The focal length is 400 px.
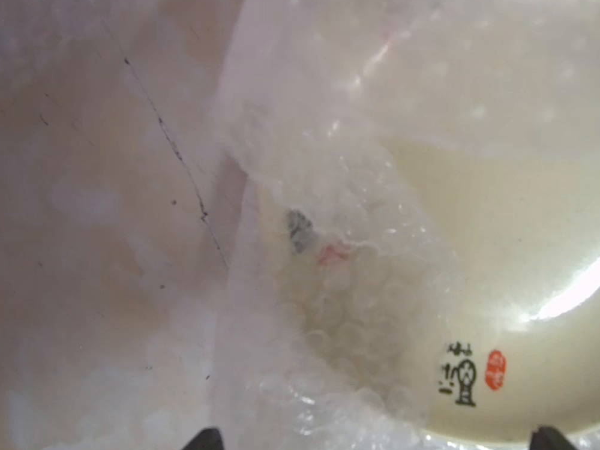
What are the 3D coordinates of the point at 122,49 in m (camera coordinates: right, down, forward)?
(-0.057, -0.055, 0.148)

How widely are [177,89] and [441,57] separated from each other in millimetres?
88

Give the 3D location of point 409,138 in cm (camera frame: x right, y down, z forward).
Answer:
(3.6, -2.7, 12.8)

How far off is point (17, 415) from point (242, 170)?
0.130m

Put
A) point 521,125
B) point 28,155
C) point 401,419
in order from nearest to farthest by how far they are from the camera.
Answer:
point 521,125 → point 401,419 → point 28,155

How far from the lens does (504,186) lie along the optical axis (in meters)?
0.125

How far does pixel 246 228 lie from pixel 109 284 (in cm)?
5.6

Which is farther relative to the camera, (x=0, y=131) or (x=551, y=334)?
(x=0, y=131)

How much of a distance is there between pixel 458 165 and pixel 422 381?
0.072m

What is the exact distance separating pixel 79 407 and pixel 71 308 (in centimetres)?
3.8

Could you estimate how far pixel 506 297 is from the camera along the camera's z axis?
13.1cm

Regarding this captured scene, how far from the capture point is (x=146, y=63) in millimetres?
147

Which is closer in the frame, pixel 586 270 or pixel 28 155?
pixel 586 270

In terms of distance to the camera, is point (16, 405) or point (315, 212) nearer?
point (315, 212)

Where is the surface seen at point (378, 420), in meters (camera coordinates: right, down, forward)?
(0.029, 0.067, 0.145)

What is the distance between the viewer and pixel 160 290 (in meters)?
0.160

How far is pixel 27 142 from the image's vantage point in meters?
0.161

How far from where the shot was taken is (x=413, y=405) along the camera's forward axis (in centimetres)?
13.9

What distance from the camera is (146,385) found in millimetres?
168

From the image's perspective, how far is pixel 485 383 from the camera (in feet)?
0.438

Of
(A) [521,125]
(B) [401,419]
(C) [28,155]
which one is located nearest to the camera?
(A) [521,125]

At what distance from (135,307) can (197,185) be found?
1.96 inches

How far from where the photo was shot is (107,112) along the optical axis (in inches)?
6.01
